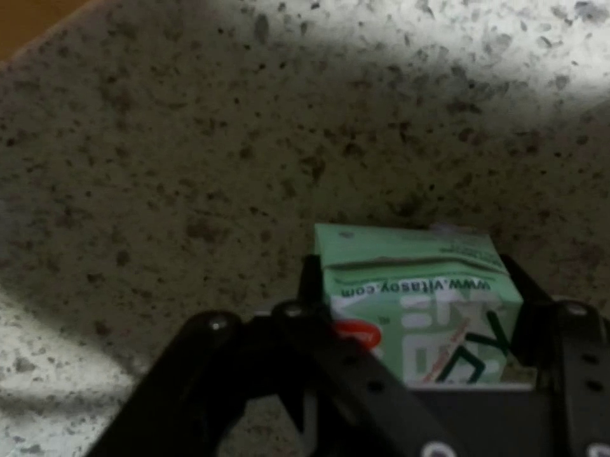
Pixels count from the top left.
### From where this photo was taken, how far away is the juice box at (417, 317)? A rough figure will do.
It's 5 inches away.

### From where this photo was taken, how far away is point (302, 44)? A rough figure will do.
It's 6 inches away.

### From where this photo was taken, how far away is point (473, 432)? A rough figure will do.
It's 3 inches away.

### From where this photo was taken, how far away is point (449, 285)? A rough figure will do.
It's 5 inches away.

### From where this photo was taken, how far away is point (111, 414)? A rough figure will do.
It's 9 inches away.

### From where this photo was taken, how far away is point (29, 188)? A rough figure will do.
It's 7 inches away.

